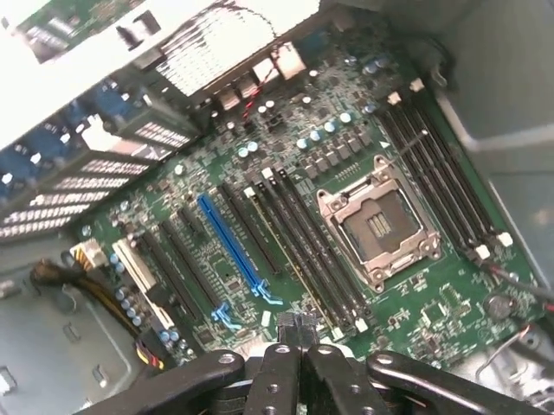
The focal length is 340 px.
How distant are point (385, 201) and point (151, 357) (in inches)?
8.97

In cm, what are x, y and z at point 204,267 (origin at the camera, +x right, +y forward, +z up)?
(-6.3, 30.0, -4.9)

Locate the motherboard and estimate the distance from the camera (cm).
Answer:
(346, 216), 28.6 cm

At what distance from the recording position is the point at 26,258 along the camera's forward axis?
0.249 m

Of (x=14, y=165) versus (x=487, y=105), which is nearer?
(x=14, y=165)

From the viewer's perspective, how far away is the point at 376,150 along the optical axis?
28.6cm

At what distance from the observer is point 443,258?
0.954ft

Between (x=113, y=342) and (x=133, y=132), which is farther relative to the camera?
(x=113, y=342)

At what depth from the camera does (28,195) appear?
0.194m

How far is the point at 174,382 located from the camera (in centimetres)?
8.7

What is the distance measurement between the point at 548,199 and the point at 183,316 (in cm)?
29.4

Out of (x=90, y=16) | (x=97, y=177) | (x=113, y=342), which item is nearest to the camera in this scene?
(x=97, y=177)

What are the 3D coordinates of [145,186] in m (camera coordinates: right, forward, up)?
(-0.113, 0.297, 0.022)

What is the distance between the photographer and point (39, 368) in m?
0.211

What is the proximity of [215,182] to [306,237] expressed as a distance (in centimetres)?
9.1

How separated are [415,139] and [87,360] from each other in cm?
30.5

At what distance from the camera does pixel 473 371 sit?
0.304 metres

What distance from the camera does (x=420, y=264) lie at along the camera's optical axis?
11.51 inches
